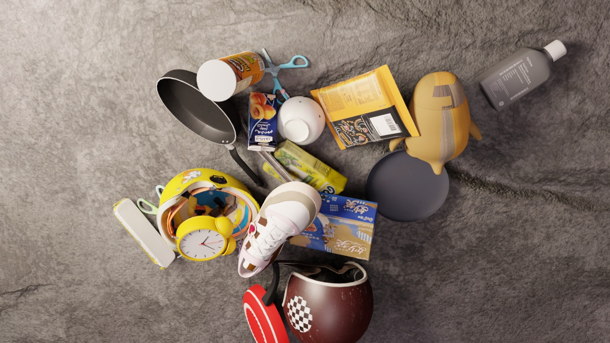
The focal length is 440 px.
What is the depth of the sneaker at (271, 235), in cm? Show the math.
Edge pixels: (237, 272), (318, 191)
Real size parallel to the image plane ≈ 24.9 cm
Size in pixels = √((318 - 237)² + (272 - 191)²) = 115 px
Depth = focal length · real size / size in pixels = 440 · 24.9 / 115 = 95.3 cm
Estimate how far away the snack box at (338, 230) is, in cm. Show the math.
Edge pixels: (289, 240), (369, 256)
Real size parallel to the image plane ≈ 19.4 cm
Size in pixels = √((369 - 289)² + (256 - 240)²) = 82 px
Depth = focal length · real size / size in pixels = 440 · 19.4 / 82 = 104.1 cm
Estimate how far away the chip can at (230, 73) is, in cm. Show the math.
Edge pixels: (197, 84), (264, 68)
Real size parallel to the image plane ≈ 14.2 cm
Size in pixels = √((264 - 197)² + (84 - 68)²) = 69 px
Depth = focal length · real size / size in pixels = 440 · 14.2 / 69 = 90.6 cm
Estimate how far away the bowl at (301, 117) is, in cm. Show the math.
Edge pixels: (301, 96), (301, 145)
Real size parallel to the image plane ≈ 11.2 cm
Size in pixels = 145 - 96 = 49 px
Depth = focal length · real size / size in pixels = 440 · 11.2 / 49 = 100.6 cm
